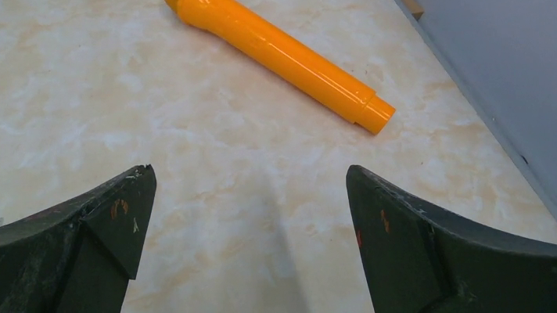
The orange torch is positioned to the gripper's right.
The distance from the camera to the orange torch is 27.9cm.
